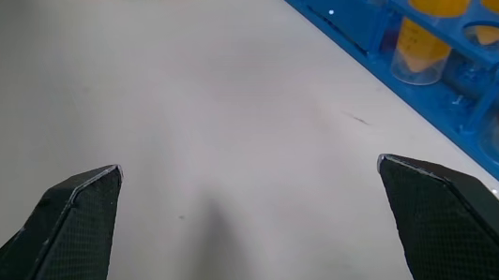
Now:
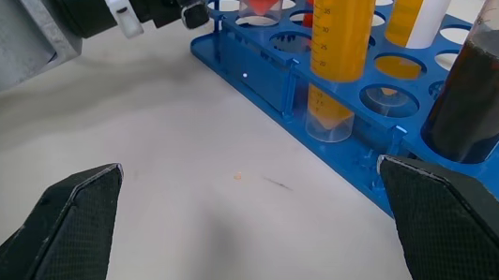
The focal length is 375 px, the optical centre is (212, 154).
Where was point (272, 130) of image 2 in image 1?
[354, 70]
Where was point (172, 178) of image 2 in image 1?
[251, 104]
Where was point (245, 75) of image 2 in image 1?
[331, 12]
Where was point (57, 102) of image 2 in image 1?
[141, 27]
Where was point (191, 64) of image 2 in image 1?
[272, 1]
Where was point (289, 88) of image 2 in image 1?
[379, 25]
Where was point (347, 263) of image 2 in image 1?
hidden
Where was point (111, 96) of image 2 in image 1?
[192, 26]
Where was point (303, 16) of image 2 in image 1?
out of view
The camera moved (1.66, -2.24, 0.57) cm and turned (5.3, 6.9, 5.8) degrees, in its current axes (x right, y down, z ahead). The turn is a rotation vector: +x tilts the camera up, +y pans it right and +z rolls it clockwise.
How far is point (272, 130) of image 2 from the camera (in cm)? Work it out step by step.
Match in image 1: (354, 70)
Lens distortion: small
Without the rotation = (354, 70) rotated by (-5.3, -6.9, -5.8) degrees = (296, 97)
Shift in y = 97 - 130 = -33 px
Pixels from centre = 97 - 154 = -57 px
Depth = (focal length * move down - pixels from centre * move ahead) / shift = (375 * (-2.24) - (-57) * 0.57) / (-33) = (-840 - (-32.49)) / (-33) = -807.51 / (-33) = 24.5 cm
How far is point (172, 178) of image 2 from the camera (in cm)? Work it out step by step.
Match in image 1: (251, 104)
Lens distortion: small
Without the rotation = (251, 104) rotated by (-5.3, -6.9, -5.8) degrees = (202, 138)
Shift in y = 138 - 178 = -40 px
Pixels from centre = 138 - 154 = -16 px
Depth = (focal length * move down - pixels from centre * move ahead) / shift = (375 * (-2.24) - (-16) * 0.57) / (-40) = (-840 - (-9.12)) / (-40) = -830.88 / (-40) = 20.8 cm
